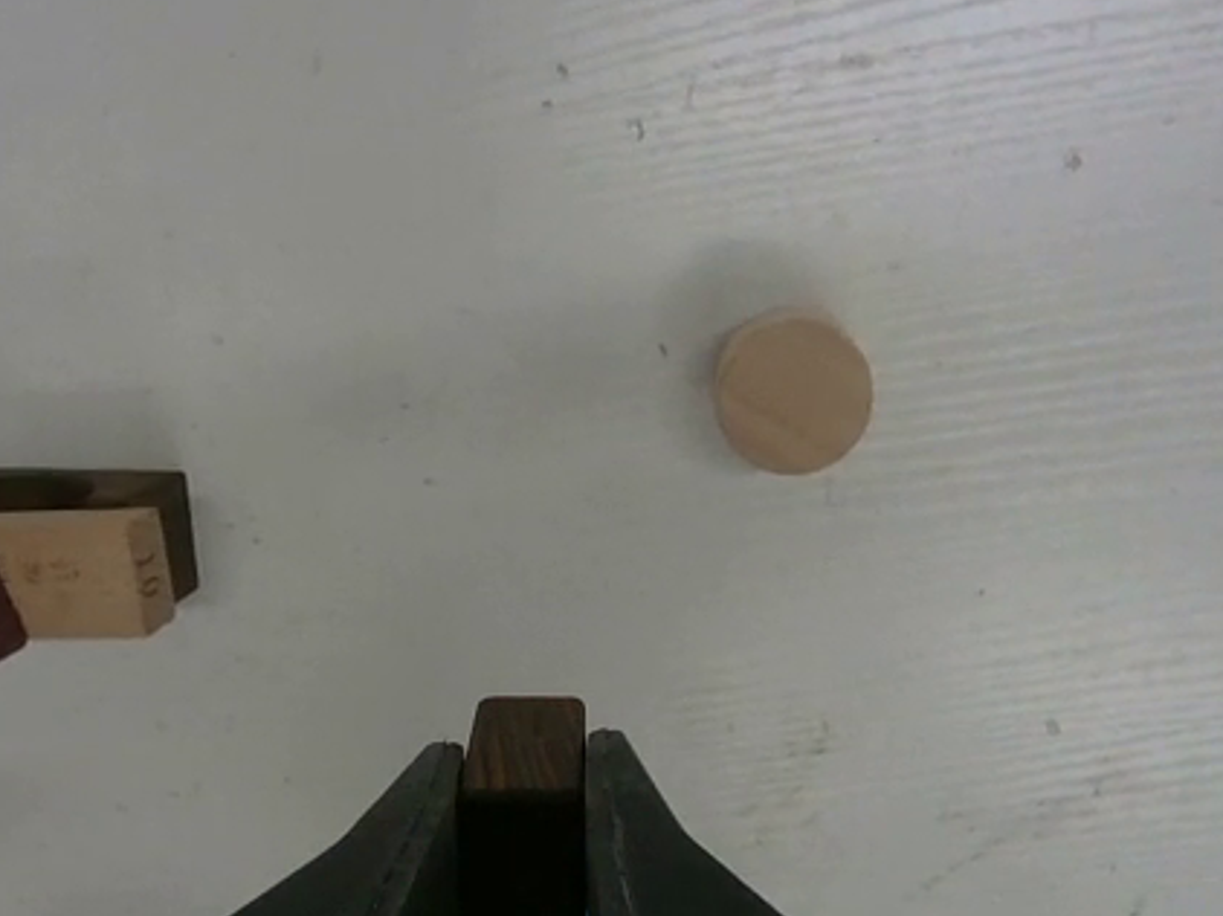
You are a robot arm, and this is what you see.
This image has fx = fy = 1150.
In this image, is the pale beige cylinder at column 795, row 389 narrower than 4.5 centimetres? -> yes
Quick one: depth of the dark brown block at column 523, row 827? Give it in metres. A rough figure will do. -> ~0.13 metres
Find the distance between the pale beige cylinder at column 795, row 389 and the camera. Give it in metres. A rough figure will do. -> ~0.21 metres
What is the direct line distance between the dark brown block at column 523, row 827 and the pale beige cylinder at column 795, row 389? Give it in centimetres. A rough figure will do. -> ~11 centimetres
